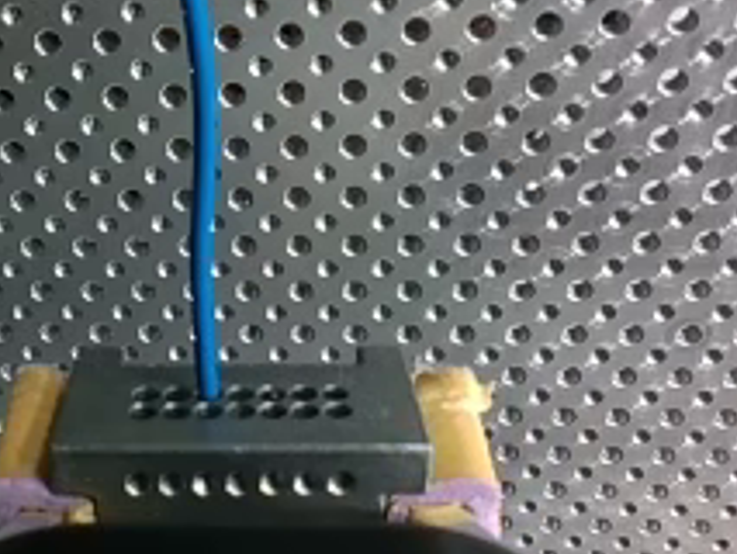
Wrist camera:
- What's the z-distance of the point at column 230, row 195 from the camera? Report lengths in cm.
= 36.7
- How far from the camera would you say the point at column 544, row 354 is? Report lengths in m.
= 0.408
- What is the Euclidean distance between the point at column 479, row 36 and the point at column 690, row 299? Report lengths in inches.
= 5.1
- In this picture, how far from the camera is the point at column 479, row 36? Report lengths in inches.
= 13.3
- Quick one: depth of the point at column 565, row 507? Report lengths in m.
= 0.454
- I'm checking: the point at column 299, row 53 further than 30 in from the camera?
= no
